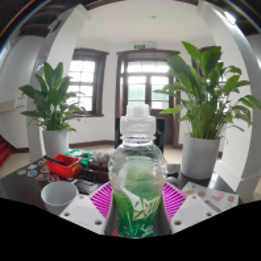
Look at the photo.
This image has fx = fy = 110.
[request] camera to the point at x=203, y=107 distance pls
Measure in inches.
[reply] approximately 12.3 in
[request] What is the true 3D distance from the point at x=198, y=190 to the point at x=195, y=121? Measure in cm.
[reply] approximately 24.7 cm
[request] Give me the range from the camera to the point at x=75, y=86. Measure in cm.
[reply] approximately 287.5 cm
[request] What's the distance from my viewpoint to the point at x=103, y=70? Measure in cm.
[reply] approximately 312.4 cm
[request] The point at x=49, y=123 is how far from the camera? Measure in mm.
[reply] approximately 482 mm
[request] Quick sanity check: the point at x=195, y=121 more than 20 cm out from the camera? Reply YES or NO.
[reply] YES
